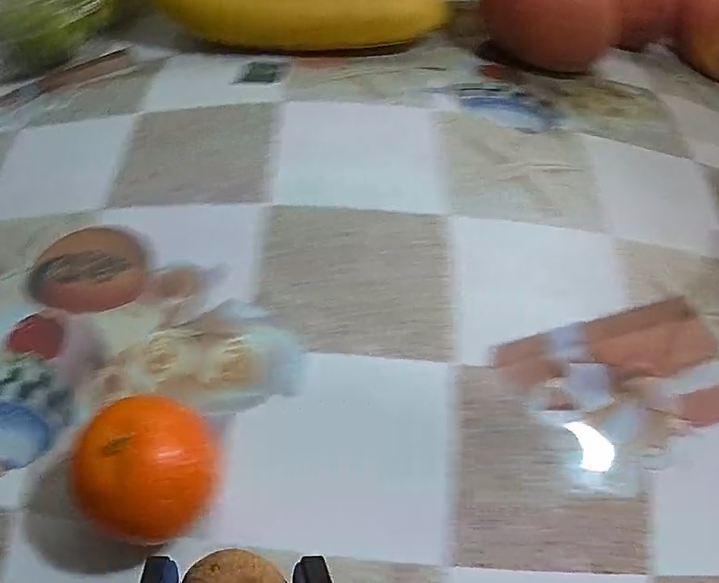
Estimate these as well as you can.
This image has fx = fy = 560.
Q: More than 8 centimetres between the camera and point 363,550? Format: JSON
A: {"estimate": true}
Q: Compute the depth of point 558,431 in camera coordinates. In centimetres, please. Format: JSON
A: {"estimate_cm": 16.2}
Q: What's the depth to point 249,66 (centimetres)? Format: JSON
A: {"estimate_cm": 26.4}
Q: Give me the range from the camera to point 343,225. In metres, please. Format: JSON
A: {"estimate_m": 0.203}
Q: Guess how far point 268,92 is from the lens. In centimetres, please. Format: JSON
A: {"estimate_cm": 24.8}
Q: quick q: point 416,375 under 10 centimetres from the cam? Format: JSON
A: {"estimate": false}
